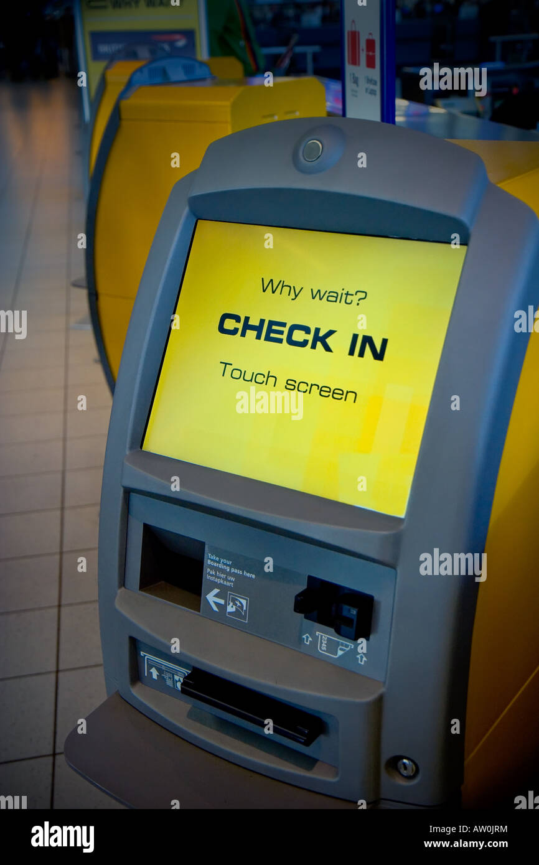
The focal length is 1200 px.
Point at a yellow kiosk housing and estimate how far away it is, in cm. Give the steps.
Pixel: (151, 175)
Edges: (92, 317), (232, 81)
Size in pixels = sqrt((232 - 92)^2 + (317 - 81)^2) = 274 px
Actual size: about 63.1 cm
Depth = focal length * actual size / size in pixels = 1200 * 63.1 / 274 = 276.4 cm
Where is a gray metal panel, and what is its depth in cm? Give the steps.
Pixel: (343, 180)
Edges: (197, 175), (483, 188)
Size in pixels = sqrt((483 - 197)^2 + (188 - 175)^2) = 286 px
Actual size: about 32.5 cm
Depth = focal length * actual size / size in pixels = 1200 * 32.5 / 286 = 136.4 cm
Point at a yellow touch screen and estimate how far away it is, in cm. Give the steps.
Pixel: (306, 358)
Edges: (153, 405), (449, 314)
Size in pixels = sqrt((449 - 153)^2 + (405 - 314)^2) = 310 px
Actual size: about 36.3 cm
Depth = focal length * actual size / size in pixels = 1200 * 36.3 / 310 = 140.5 cm
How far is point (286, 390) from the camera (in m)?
1.42
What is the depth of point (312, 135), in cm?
139.9
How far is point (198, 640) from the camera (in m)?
1.46
